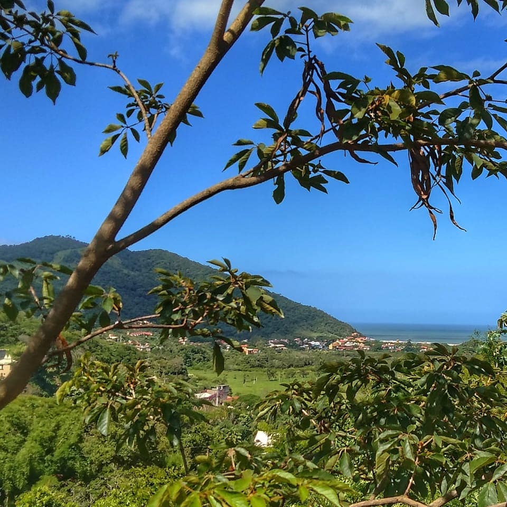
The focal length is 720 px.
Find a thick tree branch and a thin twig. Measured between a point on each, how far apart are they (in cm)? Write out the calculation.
Thick tree branch: at (119, 327), depth ≈ 297.1 cm
Thin twig: at (120, 74), depth ≈ 303.6 cm
Gap across the image ≈ 105.4 cm
Depth gap = 303.6 − 297.1 = 6.5 cm
Straight-line distance = √(gap across the image² + depth gap²) = √(105.4² + 6.5²) = 105.6 cm
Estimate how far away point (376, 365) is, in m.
3.14
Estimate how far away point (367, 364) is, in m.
3.14
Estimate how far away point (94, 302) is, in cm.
301.1
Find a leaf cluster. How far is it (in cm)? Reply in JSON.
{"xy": [131, 402], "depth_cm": 309.2}
